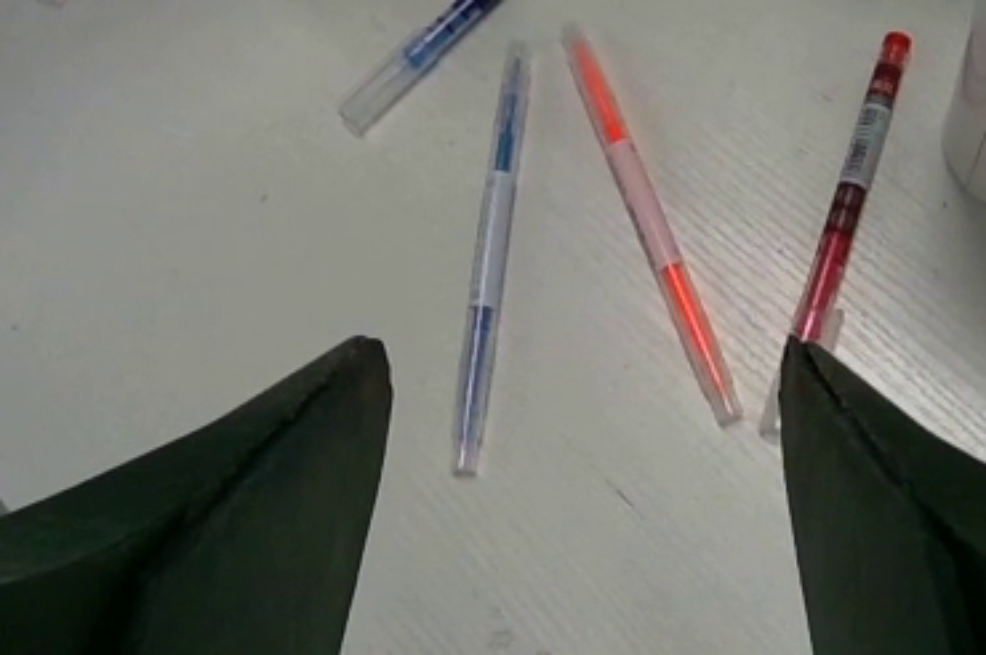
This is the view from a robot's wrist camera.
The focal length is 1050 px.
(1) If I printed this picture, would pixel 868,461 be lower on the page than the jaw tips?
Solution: Yes.
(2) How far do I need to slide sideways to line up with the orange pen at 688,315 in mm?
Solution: 25 mm to the right.
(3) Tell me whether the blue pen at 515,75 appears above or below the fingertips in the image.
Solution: Above.
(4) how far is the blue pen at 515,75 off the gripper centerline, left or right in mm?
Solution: 35 mm to the left.
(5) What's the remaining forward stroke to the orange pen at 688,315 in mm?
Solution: 112 mm.
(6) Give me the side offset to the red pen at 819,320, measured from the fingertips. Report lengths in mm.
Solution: 66 mm to the right.
